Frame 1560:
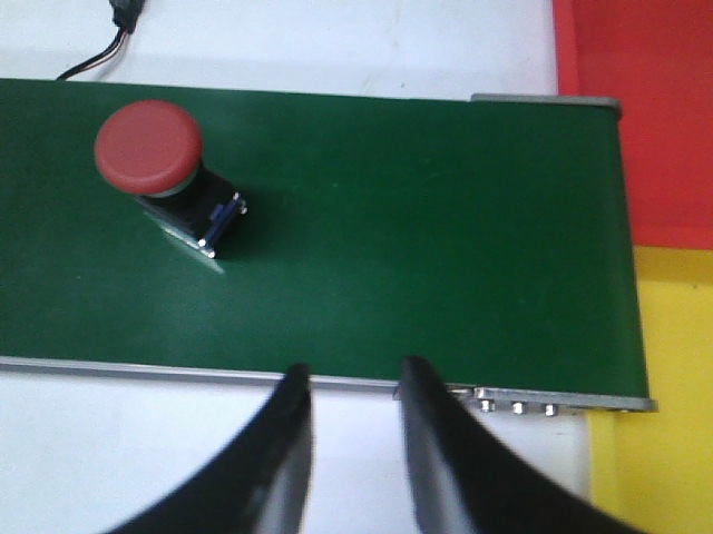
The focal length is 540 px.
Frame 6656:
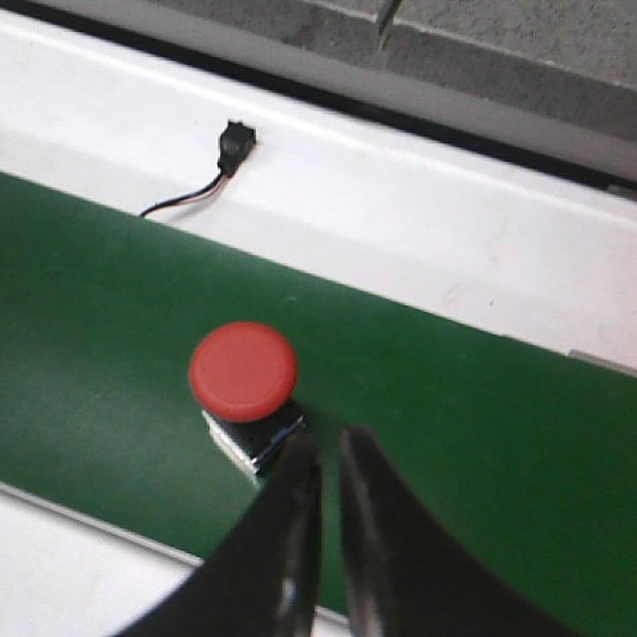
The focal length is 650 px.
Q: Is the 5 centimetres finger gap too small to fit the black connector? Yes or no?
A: No
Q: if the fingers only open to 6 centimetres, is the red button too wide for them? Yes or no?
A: No
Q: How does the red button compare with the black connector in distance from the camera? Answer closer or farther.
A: Closer
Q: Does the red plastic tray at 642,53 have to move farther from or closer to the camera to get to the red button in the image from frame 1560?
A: Closer
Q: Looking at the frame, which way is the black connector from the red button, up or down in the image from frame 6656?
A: Up
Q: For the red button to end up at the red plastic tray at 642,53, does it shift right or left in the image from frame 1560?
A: Right
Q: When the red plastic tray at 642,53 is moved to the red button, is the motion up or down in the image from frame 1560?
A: Down
